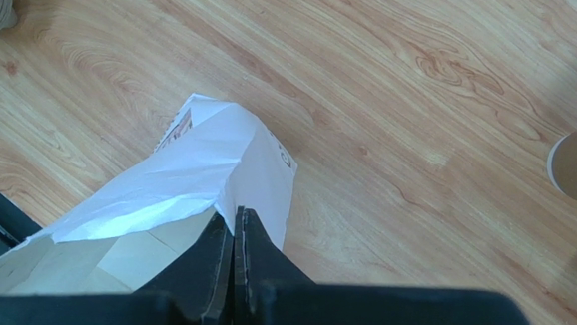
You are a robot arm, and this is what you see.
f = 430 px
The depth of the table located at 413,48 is 0.417 metres.
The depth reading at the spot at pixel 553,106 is 0.417 metres.
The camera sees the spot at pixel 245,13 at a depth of 0.418 metres.
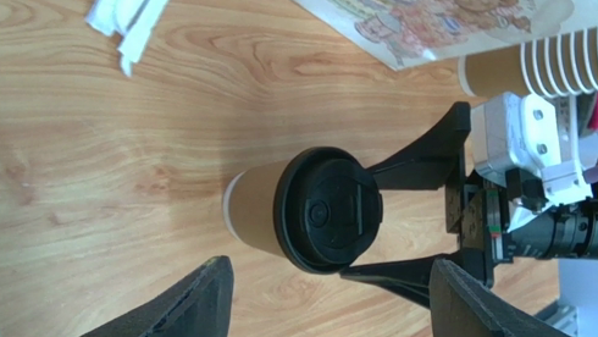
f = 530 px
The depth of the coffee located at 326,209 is 0.353 metres.
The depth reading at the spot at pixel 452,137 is 0.342 metres.
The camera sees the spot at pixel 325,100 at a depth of 0.498 metres.
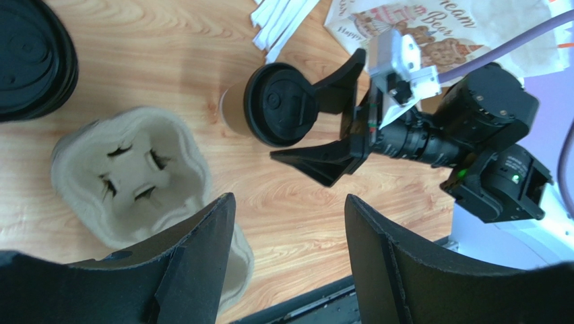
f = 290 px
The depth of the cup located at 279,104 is 0.293 metres.
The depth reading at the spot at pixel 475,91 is 0.254 metres.
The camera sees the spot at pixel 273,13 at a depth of 0.394 metres.
